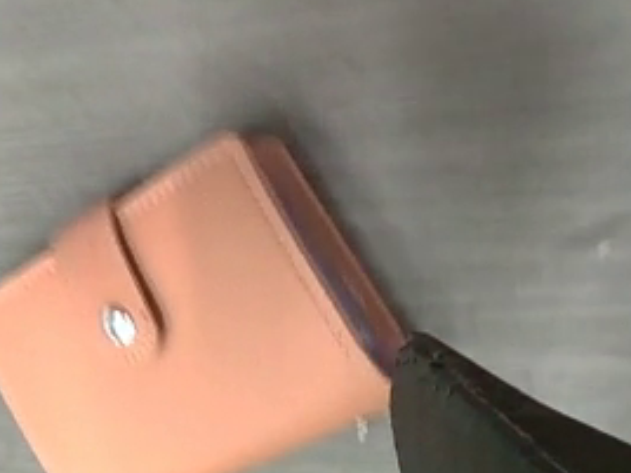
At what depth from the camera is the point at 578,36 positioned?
0.658 feet

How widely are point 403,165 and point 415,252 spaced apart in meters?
0.021

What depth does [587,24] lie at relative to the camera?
19.9 cm

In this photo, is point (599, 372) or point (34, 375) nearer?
point (599, 372)

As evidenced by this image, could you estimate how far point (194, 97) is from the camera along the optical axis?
230 mm

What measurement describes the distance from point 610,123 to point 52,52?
137mm

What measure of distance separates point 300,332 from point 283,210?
29mm

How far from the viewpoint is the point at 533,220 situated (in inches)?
8.48

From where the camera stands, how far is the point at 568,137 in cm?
20.8

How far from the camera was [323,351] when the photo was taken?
216 millimetres

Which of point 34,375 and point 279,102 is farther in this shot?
point 34,375

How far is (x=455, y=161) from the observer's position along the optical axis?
216 mm

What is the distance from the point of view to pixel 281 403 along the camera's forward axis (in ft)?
0.736

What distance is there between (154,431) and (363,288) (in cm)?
6.7

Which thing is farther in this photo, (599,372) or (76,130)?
(76,130)

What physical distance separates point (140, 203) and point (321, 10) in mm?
62

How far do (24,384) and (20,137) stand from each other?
0.069 meters

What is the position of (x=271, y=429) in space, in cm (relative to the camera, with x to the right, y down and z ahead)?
(-1.1, 4.7, 22.8)

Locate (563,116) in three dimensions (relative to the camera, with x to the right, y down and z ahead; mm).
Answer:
(52, -26, 207)

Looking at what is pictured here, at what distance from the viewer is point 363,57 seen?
215mm

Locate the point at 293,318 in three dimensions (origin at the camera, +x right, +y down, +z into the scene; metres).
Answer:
(-0.006, 0.019, 0.216)
